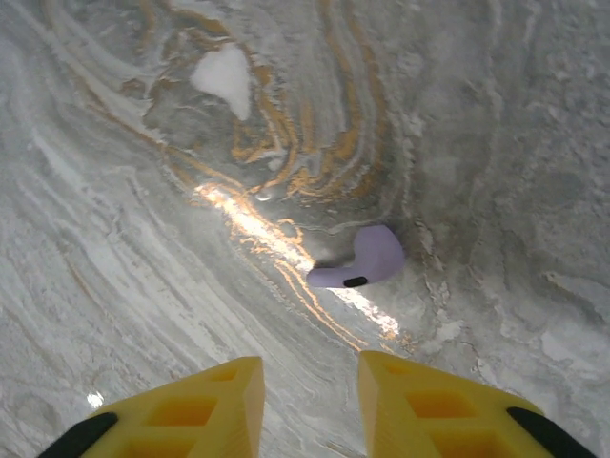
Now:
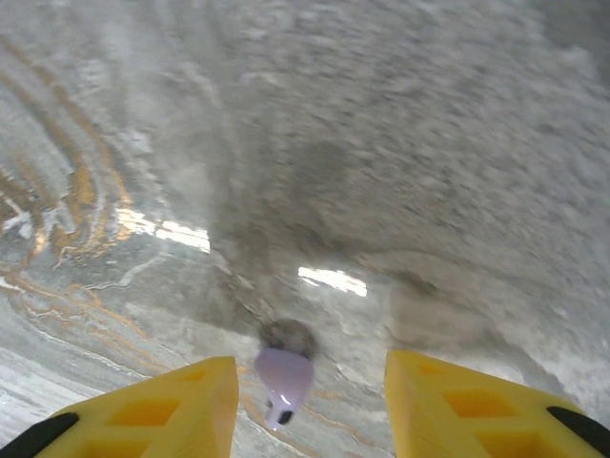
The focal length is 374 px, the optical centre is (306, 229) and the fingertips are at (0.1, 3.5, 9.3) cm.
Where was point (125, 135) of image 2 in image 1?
[406, 117]
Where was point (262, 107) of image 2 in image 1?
[534, 131]
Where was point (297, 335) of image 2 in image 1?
[457, 322]
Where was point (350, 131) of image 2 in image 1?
[598, 172]
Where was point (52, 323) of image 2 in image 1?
[247, 245]
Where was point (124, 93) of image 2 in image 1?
[424, 86]
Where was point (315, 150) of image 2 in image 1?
[560, 177]
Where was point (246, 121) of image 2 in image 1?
[514, 138]
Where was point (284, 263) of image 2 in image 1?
[481, 258]
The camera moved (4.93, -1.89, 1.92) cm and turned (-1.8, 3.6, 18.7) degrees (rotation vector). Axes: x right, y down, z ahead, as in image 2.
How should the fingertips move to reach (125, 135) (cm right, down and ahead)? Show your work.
Same point in image 1: (406, 117)
Lens distortion: small
Corrected for the turn = (406, 117) rotated by (1.8, -3.6, -18.7) degrees = (340, 83)
Disparity in x = 340 − 125 = 215 px
Pixels from centre = 340 − 306 = 34 px
Depth = (focal length × move right − pixels from centre × move ahead) / disparity = (374 × 4.93 − 34 × 1.92) / 215 = (1843.82 − 65.28) / 215 = 1778.54 / 215 = 8.3 cm
Right of the camera = (x − centre x) × depth / focal length = (125 − 306) × 8.3 / 374 = -4.0 cm
Down from the camera = (y − centre y) × depth / focal length = (135 − 229) × 8.3 / 374 = -2.1 cm
Offset = (right, down, depth) − fingertips = (-4.0, -2.1, 8.3) − (0.1, 3.5, 9.3) = (-4.1, -5.6, -1.0) cm
Would closing now pinch that exact spot? no
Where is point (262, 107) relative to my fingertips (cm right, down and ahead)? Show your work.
Same point in image 1: (534, 131)
Lens distortion: small
Corrected for the turn = (534, 131) rotated by (1.8, -3.6, -18.7) degrees = (462, 59)
Disparity in x = 462 − 262 = 200 px
Pixels from centre = 462 − 306 = 156 px
Depth = (focal length × move right − pixels from centre × move ahead) / disparity = (374 × 4.93 − 156 × 1.92) / 200 = (1843.82 − 299.52) / 200 = 1544.3 / 200 = 7.7 cm
Right of the camera = (x − centre x) × depth / focal length = (262 − 306) × 7.7 / 374 = -0.9 cm
Down from the camera = (y − centre y) × depth / focal length = (107 − 229) × 7.7 / 374 = -2.5 cm
Offset = (right, down, depth) − fingertips = (-0.9, -2.5, 7.7) − (0.1, 3.5, 9.3) = (-1.0, -6.0, -1.6) cm
Would closing now pinch that exact spot? no
